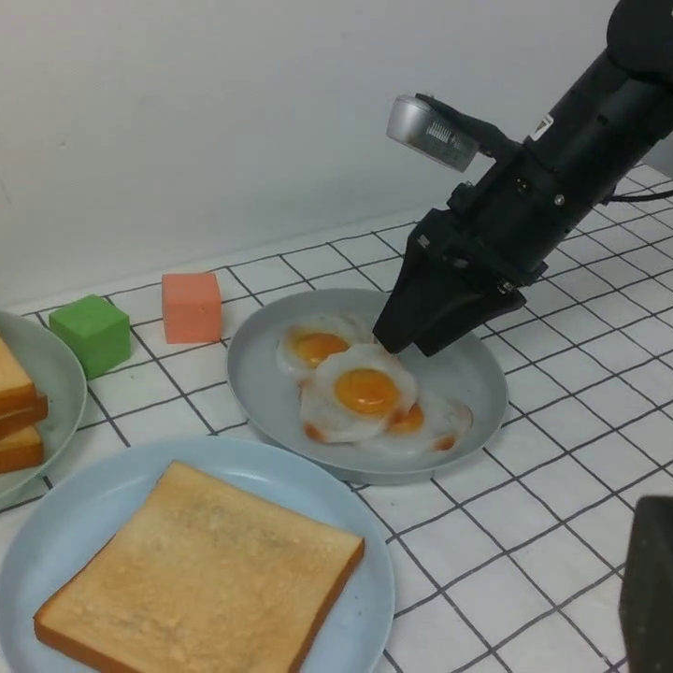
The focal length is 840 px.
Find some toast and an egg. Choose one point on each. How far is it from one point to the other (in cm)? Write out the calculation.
Toast: at (203, 594), depth ≈ 39.5 cm
Egg: at (328, 333), depth ≈ 59.4 cm
Gap in the image plane ≈ 13.5 cm
Depth gap = 59.4 - 39.5 = 19.9 cm
Distance = √(gap in the image plane² + depth gap²) = √(13.5² + 19.9²) = 24.0 cm
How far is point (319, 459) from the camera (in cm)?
48.3
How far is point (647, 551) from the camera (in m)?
0.10
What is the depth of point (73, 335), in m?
0.51
